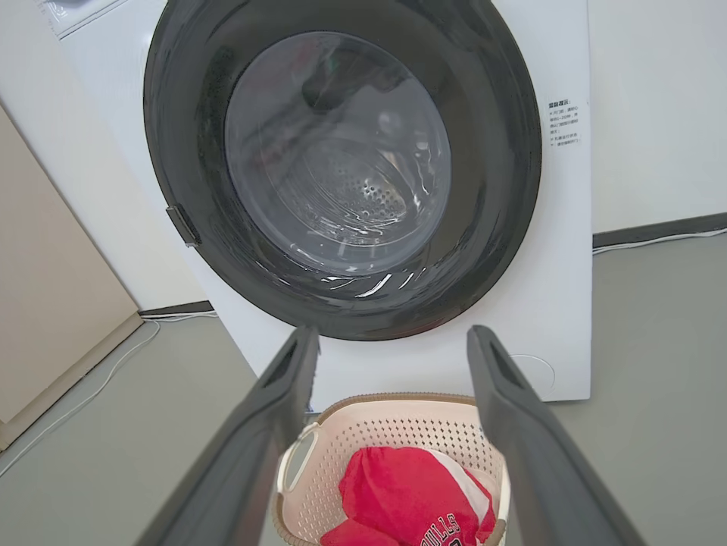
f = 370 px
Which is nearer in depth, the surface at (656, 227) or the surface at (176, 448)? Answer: The surface at (176, 448)
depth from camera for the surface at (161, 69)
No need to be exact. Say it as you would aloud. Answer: Forty-nine centimetres
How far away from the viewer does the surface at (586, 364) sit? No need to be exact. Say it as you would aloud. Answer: Fifty-nine centimetres
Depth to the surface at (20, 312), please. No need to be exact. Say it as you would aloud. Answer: One hundred thirty-six centimetres
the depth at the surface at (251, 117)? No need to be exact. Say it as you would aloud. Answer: Fifty-two centimetres
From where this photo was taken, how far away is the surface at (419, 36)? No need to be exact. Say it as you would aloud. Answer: Forty centimetres
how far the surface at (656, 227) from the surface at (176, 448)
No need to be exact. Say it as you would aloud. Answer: One hundred forty-seven centimetres
